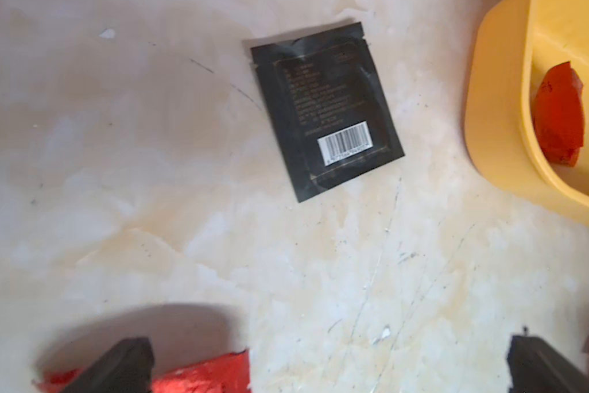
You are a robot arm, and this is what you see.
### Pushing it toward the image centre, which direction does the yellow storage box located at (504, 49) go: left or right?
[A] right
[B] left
B

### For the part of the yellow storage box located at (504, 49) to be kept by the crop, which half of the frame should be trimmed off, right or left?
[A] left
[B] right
A

